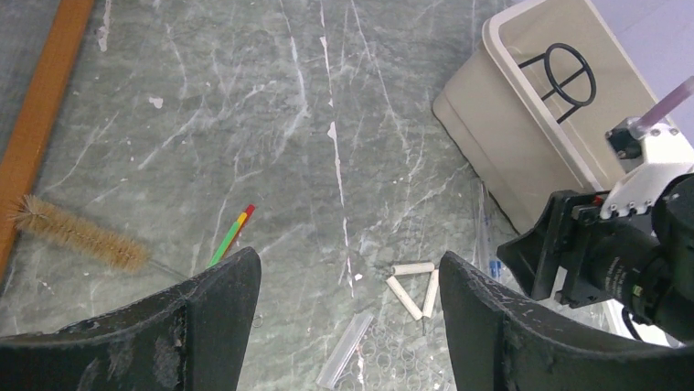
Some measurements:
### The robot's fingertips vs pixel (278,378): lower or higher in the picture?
In the picture, the robot's fingertips appear higher than pixel (278,378).

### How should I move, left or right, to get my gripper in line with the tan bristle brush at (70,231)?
The tan bristle brush at (70,231)? left.

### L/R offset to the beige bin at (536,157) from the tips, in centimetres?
Looks like 19 cm to the right.

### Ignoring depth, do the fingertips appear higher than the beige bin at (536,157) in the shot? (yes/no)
No.

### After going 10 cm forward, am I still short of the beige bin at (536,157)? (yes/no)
yes

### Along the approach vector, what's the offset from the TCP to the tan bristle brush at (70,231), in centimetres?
Approx. 9 cm.

